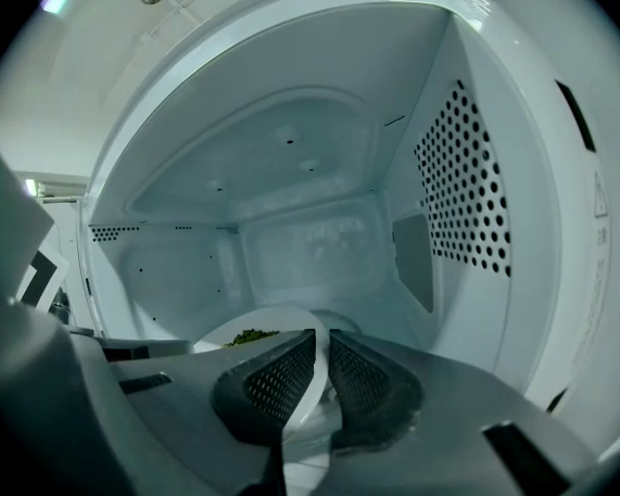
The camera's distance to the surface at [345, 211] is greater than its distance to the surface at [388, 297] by 3.7 cm.
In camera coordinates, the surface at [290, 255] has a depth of 31.6 cm.
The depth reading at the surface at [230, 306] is 29.3 cm.
